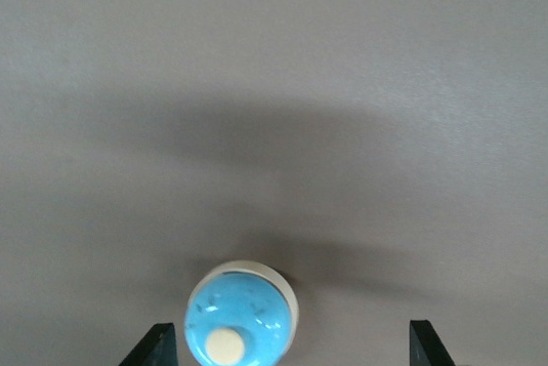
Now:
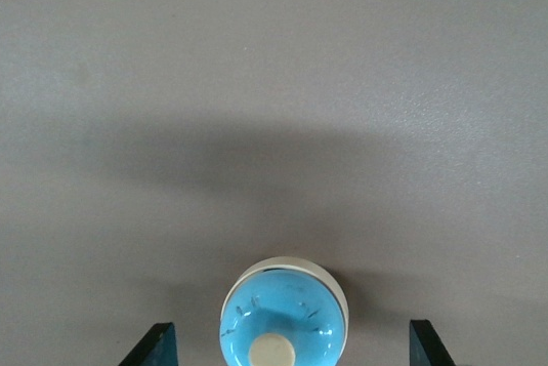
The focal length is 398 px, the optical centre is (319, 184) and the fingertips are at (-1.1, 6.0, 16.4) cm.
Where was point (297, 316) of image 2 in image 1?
[246, 314]
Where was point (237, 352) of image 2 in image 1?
[198, 343]
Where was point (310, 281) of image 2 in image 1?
[261, 283]
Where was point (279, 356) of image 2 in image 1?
[230, 347]
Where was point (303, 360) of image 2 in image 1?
[253, 349]
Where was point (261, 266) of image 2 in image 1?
[226, 267]
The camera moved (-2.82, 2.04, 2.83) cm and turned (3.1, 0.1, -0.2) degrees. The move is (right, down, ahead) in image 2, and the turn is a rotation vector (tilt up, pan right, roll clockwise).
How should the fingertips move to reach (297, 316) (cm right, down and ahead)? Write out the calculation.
In image 1: (246, 314)
Lens distortion: small
With the camera's turn undone = (246, 314) rotated by (-3.1, -0.1, 0.2) degrees = (243, 338)
Disparity in x = 243 - 297 = -54 px
Pixels from centre = 243 - 319 = -76 px
Depth = (focal length * move right - pixels from centre * move ahead) / disparity = (398 * (-2.82) - (-76) * 2.83) / (-54) = (-1122.36 - (-215.08)) / (-54) = -907.28 / (-54) = 16.8 cm
Right of the camera = (x - centre x) * depth / focal length = (297 - 319) * 16.8 / 398 = -0.9 cm
Down from the camera = (y - centre y) * depth / focal length = (316 - 184) * 16.8 / 398 = 5.6 cm
Offset = (right, down, depth) - fingertips = (-0.9, 5.6, 16.8) - (-1.1, 6.0, 16.4) = (0.2, -0.4, 0.4) cm
Is that point where the fingertips would close? yes
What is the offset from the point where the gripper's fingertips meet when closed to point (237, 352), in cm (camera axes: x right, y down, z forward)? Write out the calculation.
In image 1: (198, 343)
Lens distortion: small
With the camera's turn undone = (198, 343) rotated by (-3.1, -0.1, 0.2) degrees = (194, 368)
Disparity in x = 194 - 237 = -43 px
Pixels from centre = 194 - 319 = -125 px
Depth = (focal length * move right - pixels from centre * move ahead) / disparity = (398 * (-2.82) - (-125) * 2.83) / (-43) = (-1122.36 - (-353.75)) / (-43) = -768.61 / (-43) = 17.9 cm
Right of the camera = (x - centre x) * depth / focal length = (237 - 319) * 17.9 / 398 = -3.7 cm
Down from the camera = (y - centre y) * depth / focal length = (352 - 184) * 17.9 / 398 = 7.6 cm
Offset = (right, down, depth) - fingertips = (-3.7, 7.6, 17.9) - (-1.1, 6.0, 16.4) = (-2.6, 1.6, 1.5) cm
Is that point where the fingertips would close? maybe
